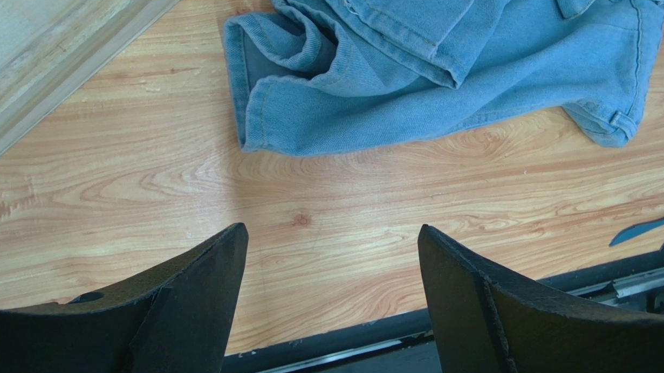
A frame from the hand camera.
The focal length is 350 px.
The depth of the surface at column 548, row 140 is 359 mm.
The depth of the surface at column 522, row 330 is 66 mm.
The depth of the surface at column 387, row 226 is 334 mm.
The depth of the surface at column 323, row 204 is 317 mm.
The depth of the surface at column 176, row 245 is 294 mm.
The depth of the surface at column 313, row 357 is 352 mm.
